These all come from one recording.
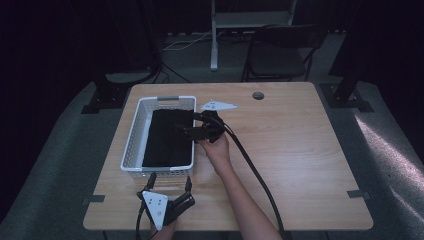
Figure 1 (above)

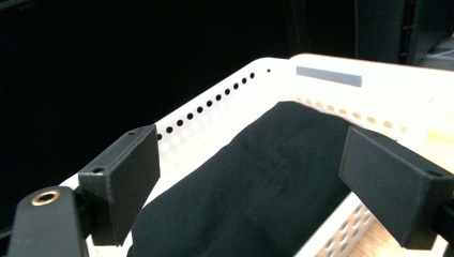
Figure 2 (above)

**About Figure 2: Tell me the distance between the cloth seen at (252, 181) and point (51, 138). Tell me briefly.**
Around 95.3 cm, point to point.

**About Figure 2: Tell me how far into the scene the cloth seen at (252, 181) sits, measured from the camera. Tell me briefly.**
Around 20.8 cm.

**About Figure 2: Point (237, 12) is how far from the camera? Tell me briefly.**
112.7 cm.

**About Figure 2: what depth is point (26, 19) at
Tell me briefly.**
Looks like 71.9 cm.

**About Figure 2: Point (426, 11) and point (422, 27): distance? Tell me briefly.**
Around 7.5 cm, point to point.

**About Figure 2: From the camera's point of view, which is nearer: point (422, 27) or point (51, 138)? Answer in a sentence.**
Point (51, 138) is in front.

